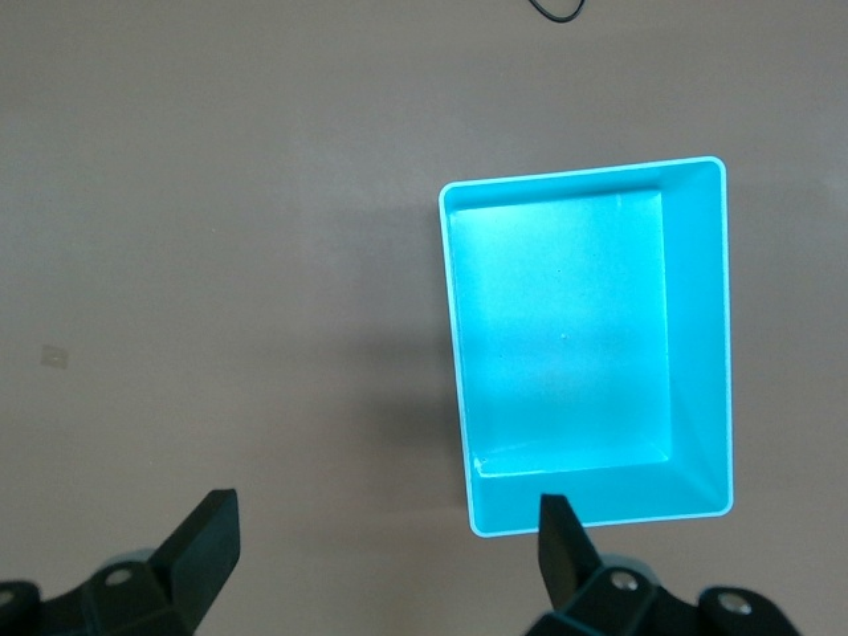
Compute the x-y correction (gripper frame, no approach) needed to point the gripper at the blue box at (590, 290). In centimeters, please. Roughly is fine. It's 18 cm right and 5 cm up in the gripper's frame.
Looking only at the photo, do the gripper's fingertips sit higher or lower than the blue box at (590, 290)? In the photo, the gripper's fingertips appear lower than the blue box at (590, 290).
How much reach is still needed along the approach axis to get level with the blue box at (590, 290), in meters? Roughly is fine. The blue box at (590, 290) is 0.38 m ahead.
